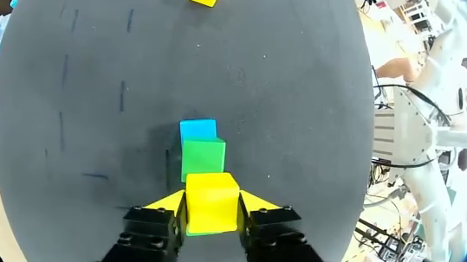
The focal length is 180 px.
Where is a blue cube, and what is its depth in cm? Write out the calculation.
Position in the image: (200, 129)
Edge pixels: (180, 132), (216, 128)
Size in the image = sqrt((216 - 180)^2 + (132 - 128)^2) = 36 px
Physical size ≈ 3.0 cm
Depth = focal length * physical size / size in the image = 180 * 3.0 / 36 = 15.0 cm
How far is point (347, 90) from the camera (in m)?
0.212
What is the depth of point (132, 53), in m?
0.171
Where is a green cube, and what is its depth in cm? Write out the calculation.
Position in the image: (202, 155)
Edge pixels: (182, 160), (223, 160)
Size in the image = 223 - 182 = 41 px
Physical size ≈ 2.9 cm
Depth = focal length * physical size / size in the image = 180 * 2.9 / 41 = 12.7 cm
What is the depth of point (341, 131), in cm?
21.1
